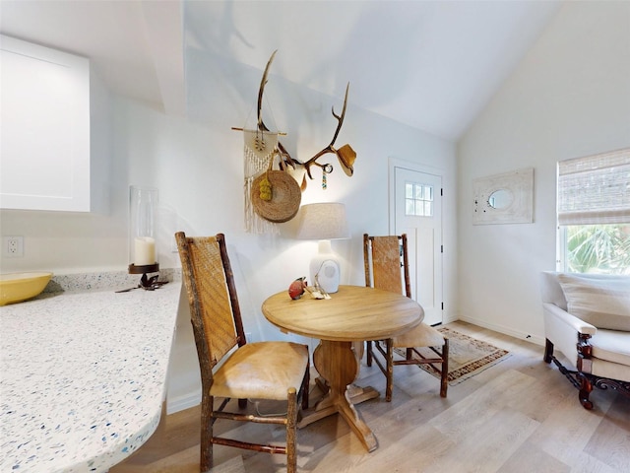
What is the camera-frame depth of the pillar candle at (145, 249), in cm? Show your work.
Edge pixels: (144, 236), (144, 265)
Real size across the view ≈ 17.1 cm
Size in pixels = 265 − 236 = 29 px
Focal length ≈ 240 px
Depth = focal length × real size ÷ size in pixels = 240 × 17.1 ÷ 29 = 141.5 cm
